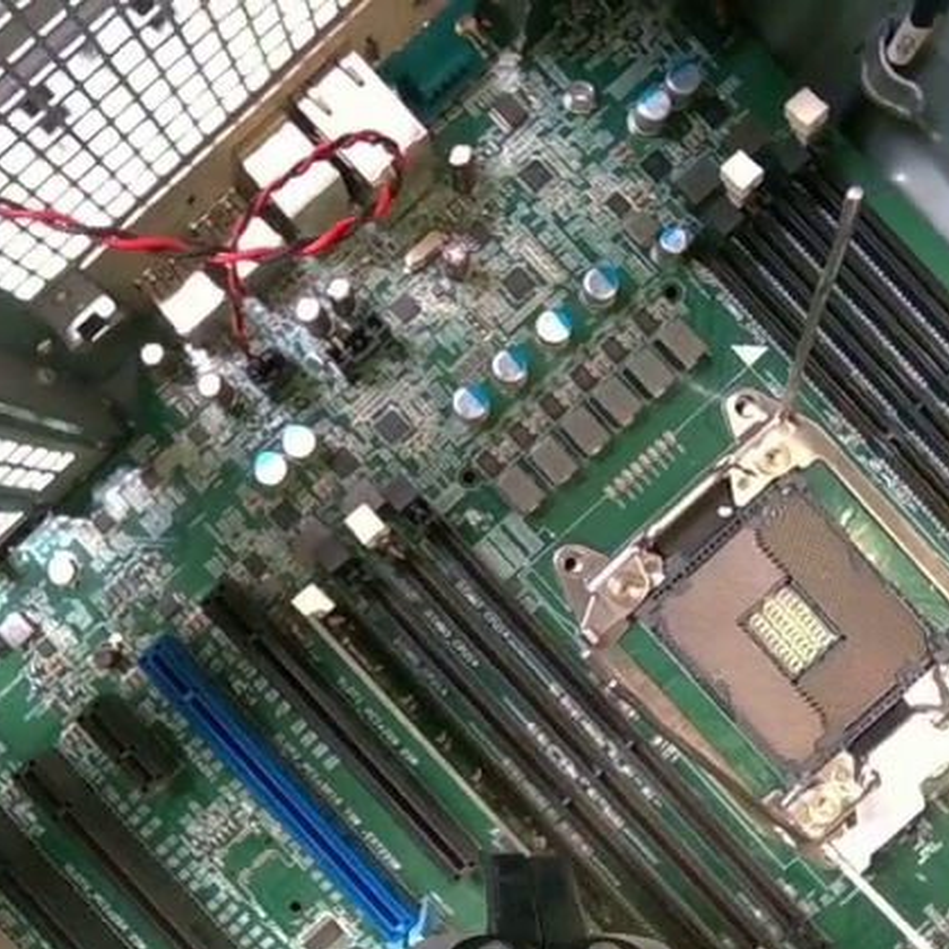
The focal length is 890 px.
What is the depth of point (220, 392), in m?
0.207
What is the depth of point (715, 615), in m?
0.214
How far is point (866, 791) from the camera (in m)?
0.208
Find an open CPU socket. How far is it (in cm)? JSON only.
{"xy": [794, 620], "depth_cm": 21.5}
